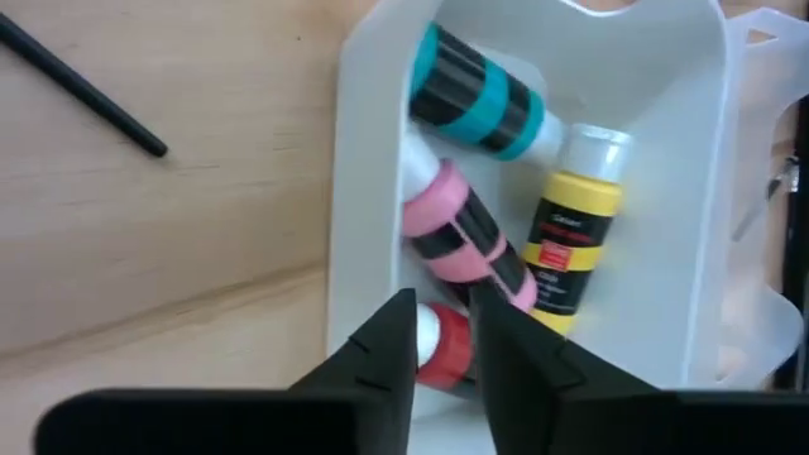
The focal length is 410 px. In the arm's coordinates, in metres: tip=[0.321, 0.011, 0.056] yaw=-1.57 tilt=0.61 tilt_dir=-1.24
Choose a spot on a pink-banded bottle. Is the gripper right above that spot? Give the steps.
Pink-banded bottle: at (450, 228)
Going straight down, the gripper lands at: (339, 257)
Gap right in the image ≈ 0.030 m
Gap up in the image ≈ 0.013 m
Image right, in the arm's axes = (cos(yaw), sin(yaw)) = (cos(-1.57), sin(-1.57)) = (0.001, -1.000)
Image up, in the arm's axes = (-sin(yaw), cos(yaw)) = (1.000, 0.001)
Move = gap right × image right + gap up × image up = 0.030 × (0.001, -1.000) + 0.013 × (1.000, 0.001) = (0.013, -0.030) m
Target = tip + move = (0.321, 0.011) + (0.013, -0.030) = (0.334, -0.019) m
Distance to move = √(0.013² + (-0.030)²) = 0.033 m
Lined up (within 0.02 m)? 0.033 ≥ 0.02, so no
